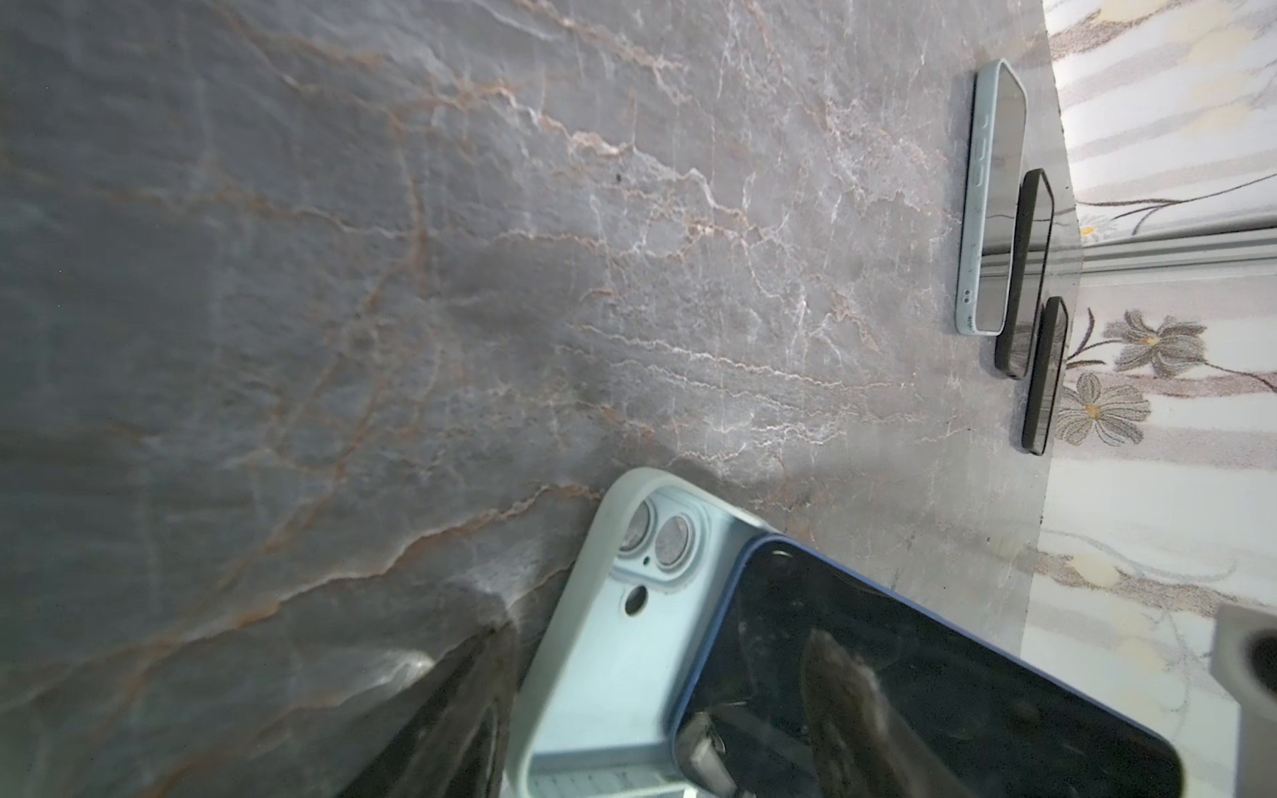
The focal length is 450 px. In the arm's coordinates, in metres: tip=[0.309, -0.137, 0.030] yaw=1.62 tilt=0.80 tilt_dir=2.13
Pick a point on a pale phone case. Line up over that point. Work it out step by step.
Pale phone case: at (614, 658)
Where the gripper would land: (597, 611)
Gap right in the image: about 0.007 m
Gap up in the image: about -0.016 m
Image right, in the arm's axes = (cos(yaw), sin(yaw)) = (cos(1.62), sin(1.62)) = (-0.049, 0.999)
Image up, in the arm's axes = (-sin(yaw), cos(yaw)) = (-0.999, -0.049)
Move = gap right * image right + gap up * image up = 0.007 * (-0.049, 0.999) + (-0.016) * (-0.999, -0.049) = (0.016, 0.008) m
Goal = tip + move = (0.309, -0.137) + (0.016, 0.008) = (0.325, -0.129) m
Distance to move = sqrt(0.016^2 + 0.008^2) = 0.018 m
Lined up before the move (within 0.02 m)? 0.018 < 0.02, so yes
